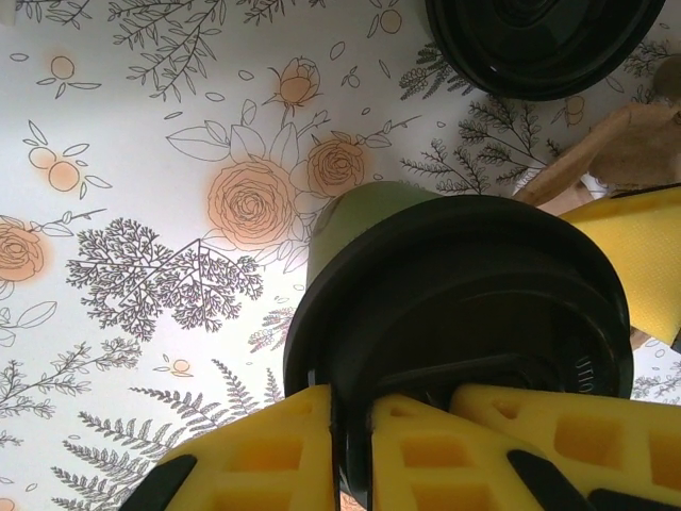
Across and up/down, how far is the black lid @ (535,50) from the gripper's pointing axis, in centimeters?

right 7.8 cm and up 7.4 cm

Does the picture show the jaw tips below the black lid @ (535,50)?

yes

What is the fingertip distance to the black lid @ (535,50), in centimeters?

16.5 cm

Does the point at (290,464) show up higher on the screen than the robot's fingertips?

no

